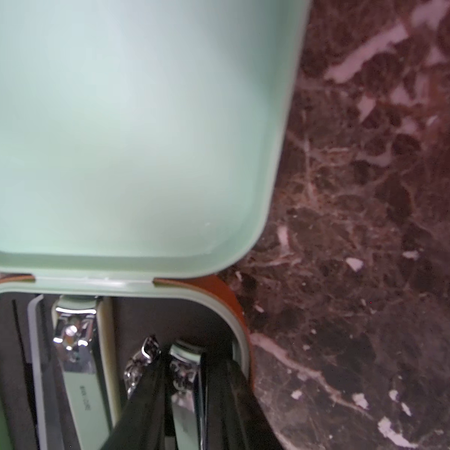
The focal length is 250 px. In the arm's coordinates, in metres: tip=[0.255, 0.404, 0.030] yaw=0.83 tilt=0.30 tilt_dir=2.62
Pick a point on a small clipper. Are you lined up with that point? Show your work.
Small clipper: at (188, 400)
Spot straight below the gripper: (190, 375)
Error right in the image ≈ 0.000 m
Error up in the image ≈ -0.008 m
Image right, in the arm's axes = (cos(yaw), sin(yaw)) = (cos(0.83), sin(0.83)) = (0.675, 0.738)
Image up, in the arm's axes = (-sin(yaw), cos(yaw)) = (-0.738, 0.675)
Move = error right × image right + error up × image up = 0.000 × (0.675, 0.738) + (-0.008) × (-0.738, 0.675) = (0.006, -0.005) m
Target = tip + move = (0.255, 0.404) + (0.006, -0.005) = (0.261, 0.399) m
Distance to move = √(0.006² + (-0.005)²) = 0.008 m
Lined up (within 0.02 m)? 0.008 < 0.02, so yes
